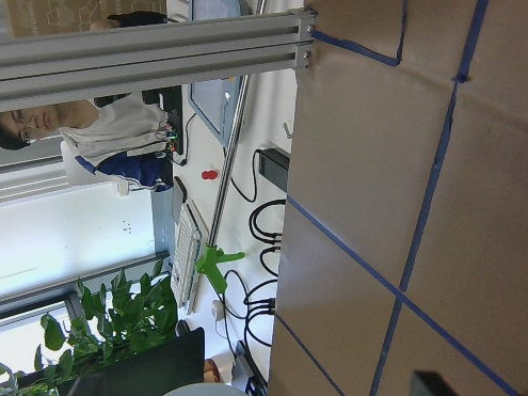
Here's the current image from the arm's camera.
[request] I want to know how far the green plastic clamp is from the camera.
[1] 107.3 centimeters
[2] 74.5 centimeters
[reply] 1
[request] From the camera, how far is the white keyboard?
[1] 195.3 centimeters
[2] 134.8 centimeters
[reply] 2
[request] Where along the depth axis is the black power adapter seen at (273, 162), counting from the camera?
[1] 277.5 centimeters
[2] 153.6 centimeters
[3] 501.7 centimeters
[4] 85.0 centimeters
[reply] 4
